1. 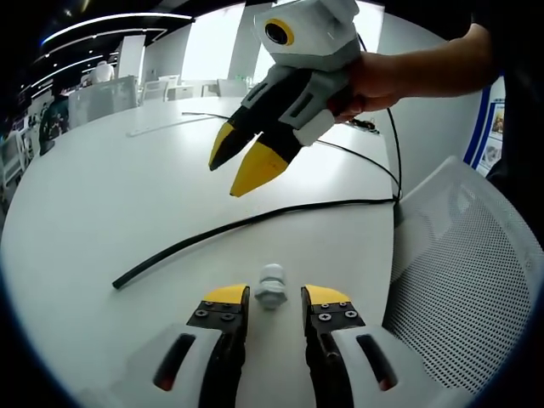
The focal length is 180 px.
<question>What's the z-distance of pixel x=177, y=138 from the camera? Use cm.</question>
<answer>34.6 cm</answer>
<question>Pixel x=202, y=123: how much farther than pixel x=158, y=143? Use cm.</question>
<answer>14.7 cm</answer>
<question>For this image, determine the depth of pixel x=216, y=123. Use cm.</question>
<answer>48.0 cm</answer>
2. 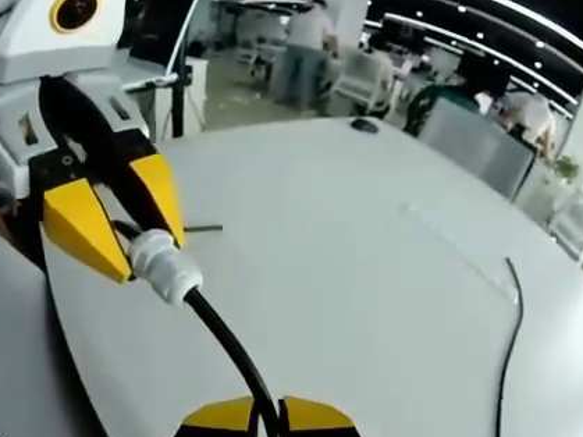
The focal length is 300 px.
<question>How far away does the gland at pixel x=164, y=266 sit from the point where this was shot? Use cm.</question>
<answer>10.6 cm</answer>
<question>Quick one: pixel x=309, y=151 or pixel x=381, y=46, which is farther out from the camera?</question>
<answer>Pixel x=381, y=46</answer>
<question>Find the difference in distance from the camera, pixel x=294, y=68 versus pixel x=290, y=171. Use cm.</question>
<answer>284.1 cm</answer>
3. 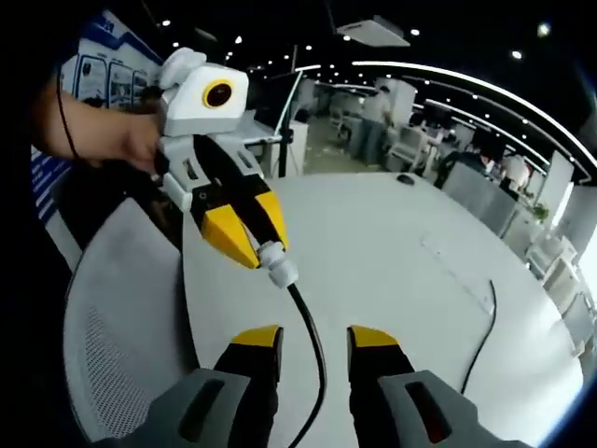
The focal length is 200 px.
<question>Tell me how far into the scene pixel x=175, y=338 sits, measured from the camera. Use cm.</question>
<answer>21.8 cm</answer>
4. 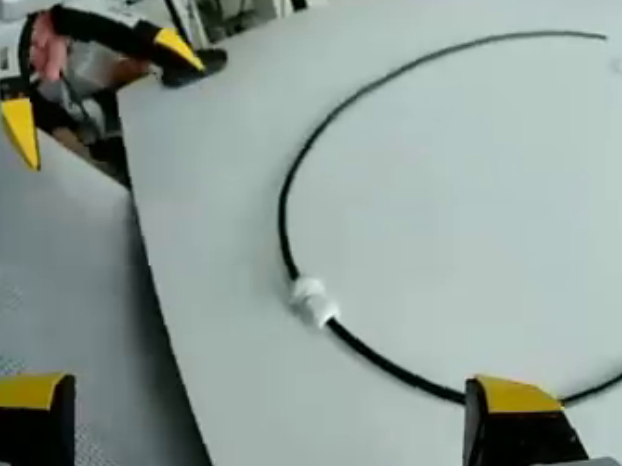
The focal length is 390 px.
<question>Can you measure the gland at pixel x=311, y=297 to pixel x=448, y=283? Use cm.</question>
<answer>8.7 cm</answer>
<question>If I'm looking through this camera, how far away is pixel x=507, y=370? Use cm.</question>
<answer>19.5 cm</answer>
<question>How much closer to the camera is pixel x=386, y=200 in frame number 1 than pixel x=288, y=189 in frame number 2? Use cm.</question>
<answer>22.2 cm</answer>
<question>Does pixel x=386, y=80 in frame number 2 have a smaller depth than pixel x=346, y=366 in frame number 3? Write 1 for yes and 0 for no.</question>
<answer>0</answer>
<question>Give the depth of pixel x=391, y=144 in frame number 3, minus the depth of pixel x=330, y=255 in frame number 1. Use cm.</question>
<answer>290.1 cm</answer>
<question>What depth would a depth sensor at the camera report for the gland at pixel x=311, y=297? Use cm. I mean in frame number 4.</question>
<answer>23.7 cm</answer>
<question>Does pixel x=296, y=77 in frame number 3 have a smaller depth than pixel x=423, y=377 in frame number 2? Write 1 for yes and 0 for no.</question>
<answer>0</answer>
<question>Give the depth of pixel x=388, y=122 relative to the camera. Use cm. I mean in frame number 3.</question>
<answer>298.9 cm</answer>
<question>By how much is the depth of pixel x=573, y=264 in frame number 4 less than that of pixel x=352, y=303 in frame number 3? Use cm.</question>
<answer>9.8 cm</answer>
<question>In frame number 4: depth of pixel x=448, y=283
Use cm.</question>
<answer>23.7 cm</answer>
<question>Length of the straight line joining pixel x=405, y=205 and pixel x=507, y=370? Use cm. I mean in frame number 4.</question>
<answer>13.9 cm</answer>
